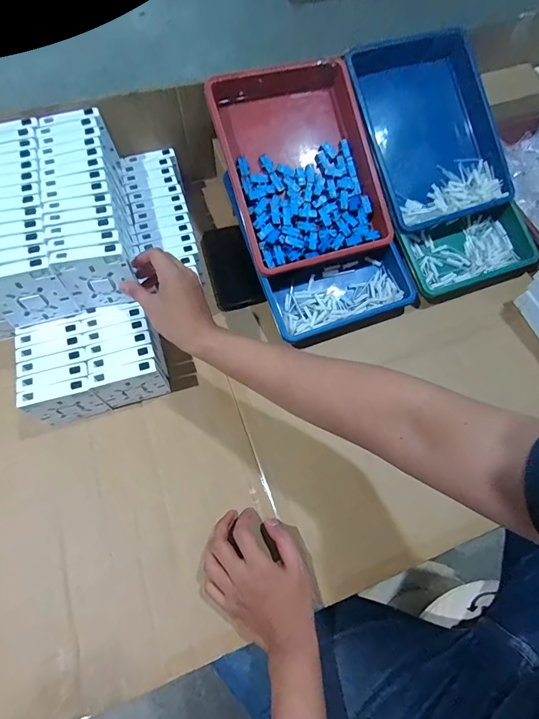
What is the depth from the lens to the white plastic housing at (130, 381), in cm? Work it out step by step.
Opposite edges: (92, 393), (163, 373)
Actual span parallel to the image plane ≈ 10.5 cm
Span in pixels = √((163 − 92)² + (393 − 373)²) = 74 px
Focal length ≈ 360 px
Depth = focal length × actual span ÷ span in pixels = 360 × 10.5 ÷ 74 = 51.1 cm
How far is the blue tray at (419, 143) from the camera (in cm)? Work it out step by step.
Opposite edges: (398, 39), (454, 221)
Actual span parallel to the image plane ≈ 33.7 cm
Span in pixels = √((454 − 398)² + (221 − 39)²) = 190 px
Depth = focal length × actual span ÷ span in pixels = 360 × 33.7 ÷ 190 = 63.9 cm
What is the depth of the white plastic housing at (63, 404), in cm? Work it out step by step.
Opposite edges: (16, 395), (111, 409)
Actual span parallel to the image plane ≈ 13.2 cm
Span in pixels = √((111 − 16)² + (409 − 395)²) = 96 px
Depth = focal length × actual span ÷ span in pixels = 360 × 13.2 ÷ 96 = 49.5 cm
